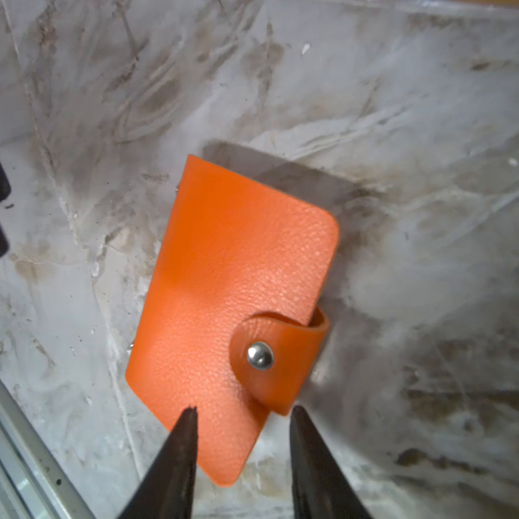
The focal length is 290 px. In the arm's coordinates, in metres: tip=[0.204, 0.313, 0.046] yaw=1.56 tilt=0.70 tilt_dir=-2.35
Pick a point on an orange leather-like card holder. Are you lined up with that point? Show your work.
Orange leather-like card holder: at (248, 247)
Spot straight below the gripper: (256, 409)
Gap right in the picture ~ -0.002 m
Gap up in the picture ~ 0.054 m
Picture right, in the arm's axes = (cos(yaw), sin(yaw)) = (cos(1.56), sin(1.56)) = (0.011, 1.000)
Picture up, in the arm's axes = (-sin(yaw), cos(yaw)) = (-1.000, 0.011)
Move = gap right * picture right + gap up * picture up = -0.002 * (0.011, 1.000) + 0.054 * (-1.000, 0.011) = (-0.054, -0.001) m
Goal = tip + move = (0.204, 0.313) + (-0.054, -0.001) = (0.150, 0.312) m
Length of the move = sqrt((-0.054)**2 + (-0.001)**2) = 0.054 m
Lined up (within 0.02 m)? 0.054 >= 0.02, so no
